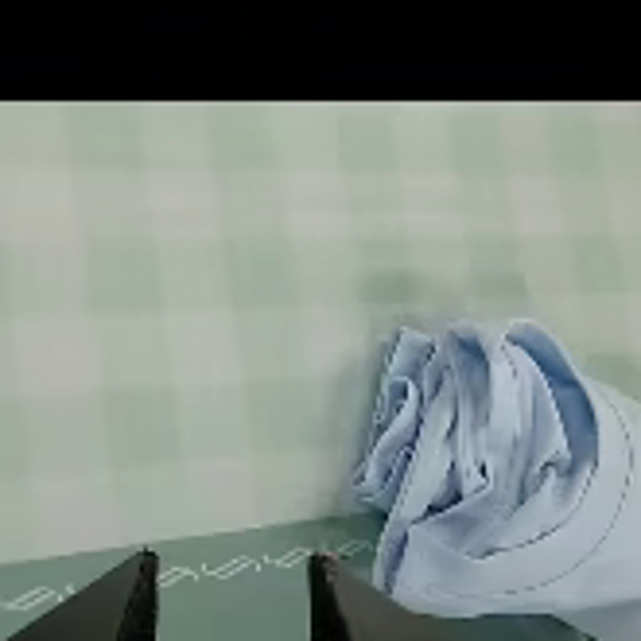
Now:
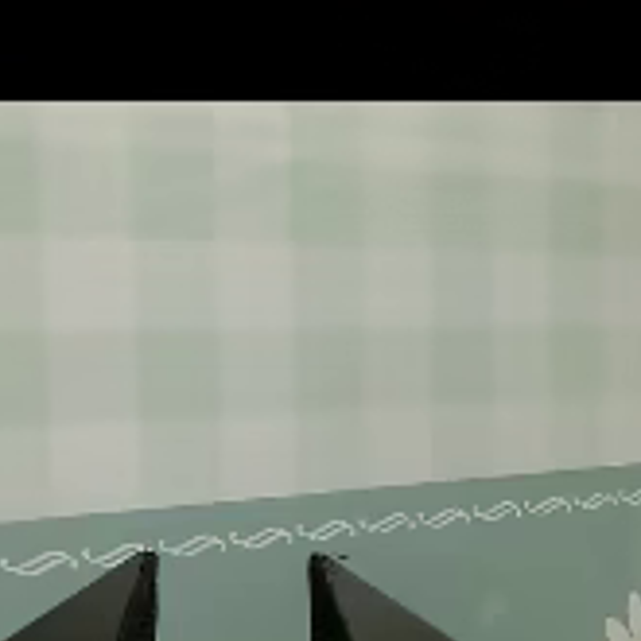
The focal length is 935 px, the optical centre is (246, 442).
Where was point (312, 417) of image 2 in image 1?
[269, 455]
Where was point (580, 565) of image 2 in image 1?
hidden
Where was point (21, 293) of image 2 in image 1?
out of view
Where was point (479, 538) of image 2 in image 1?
hidden
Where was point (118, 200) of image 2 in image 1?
[77, 280]
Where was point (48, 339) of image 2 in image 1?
[24, 403]
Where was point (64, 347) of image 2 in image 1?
[38, 408]
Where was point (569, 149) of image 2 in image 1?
[484, 204]
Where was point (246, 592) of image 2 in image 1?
[222, 616]
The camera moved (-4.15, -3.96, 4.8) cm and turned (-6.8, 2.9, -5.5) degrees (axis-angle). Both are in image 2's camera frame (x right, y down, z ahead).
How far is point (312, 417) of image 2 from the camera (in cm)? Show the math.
In image 1: (269, 455)
Lens distortion: small
Corrected for the turn = (269, 455) rotated by (6.8, -2.9, 5.5) degrees = (226, 344)
Shift in x = 226 - 312 = -86 px
Pixels from centre = 226 - 246 = -20 px
Depth = (focal length * move right - pixels from centre * move ahead) / shift = (935 * (-4.15) - (-20) * 4.8) / (-86) = (-3880.25 - (-96)) / (-86) = -3784.25 / (-86) = 44.0 cm
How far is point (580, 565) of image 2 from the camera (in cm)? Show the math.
In image 1: hidden, so can't triangulate
Estimated depth: about 51.5 cm
